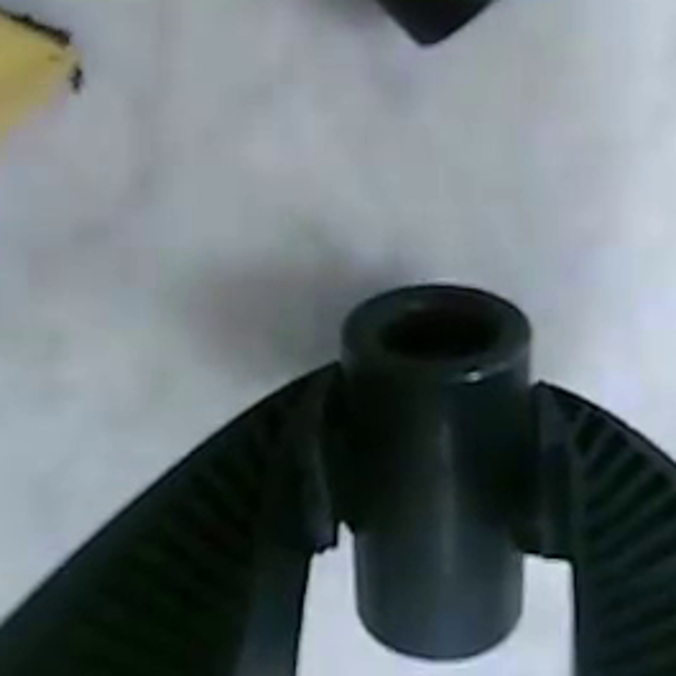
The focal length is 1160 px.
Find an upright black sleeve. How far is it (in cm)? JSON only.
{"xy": [437, 529], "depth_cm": 11.0}
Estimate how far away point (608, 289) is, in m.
0.126
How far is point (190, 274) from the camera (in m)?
0.122
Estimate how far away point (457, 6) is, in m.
0.101
